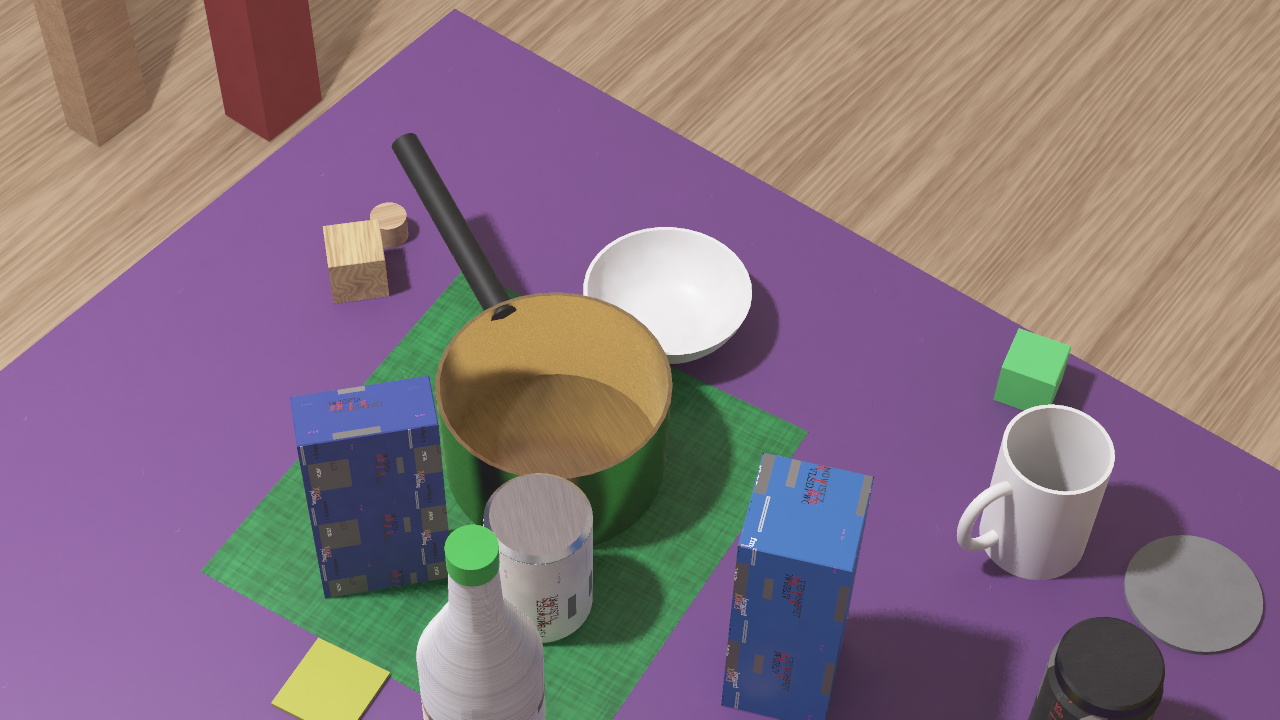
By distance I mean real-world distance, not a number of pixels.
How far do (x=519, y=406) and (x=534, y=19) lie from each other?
63.19 inches

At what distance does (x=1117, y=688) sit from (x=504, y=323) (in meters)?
0.520

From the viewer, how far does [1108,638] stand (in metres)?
1.329

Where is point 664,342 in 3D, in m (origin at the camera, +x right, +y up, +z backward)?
(0.019, 0.014, -1.613)

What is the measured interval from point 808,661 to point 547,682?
0.639 feet

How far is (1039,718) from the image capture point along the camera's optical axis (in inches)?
53.62

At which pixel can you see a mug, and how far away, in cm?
(1036, 514), 142.7 cm

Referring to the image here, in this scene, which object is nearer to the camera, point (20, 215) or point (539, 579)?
point (539, 579)

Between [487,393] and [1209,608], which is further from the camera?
[487,393]

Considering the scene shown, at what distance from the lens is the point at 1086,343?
2707 millimetres

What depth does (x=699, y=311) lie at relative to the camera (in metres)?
1.634

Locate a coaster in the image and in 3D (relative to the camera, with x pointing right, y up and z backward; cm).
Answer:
[1193, 594], at (39.9, -16.9, -147.8)

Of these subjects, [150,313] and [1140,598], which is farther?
[150,313]

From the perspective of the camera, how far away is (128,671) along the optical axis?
1425 mm

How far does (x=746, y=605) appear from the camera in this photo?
131.1cm

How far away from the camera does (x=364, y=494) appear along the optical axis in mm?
1377

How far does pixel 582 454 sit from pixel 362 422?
0.253 m

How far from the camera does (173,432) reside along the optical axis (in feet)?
5.098

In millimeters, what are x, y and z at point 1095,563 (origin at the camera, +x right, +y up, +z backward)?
(333, -149, -1498)
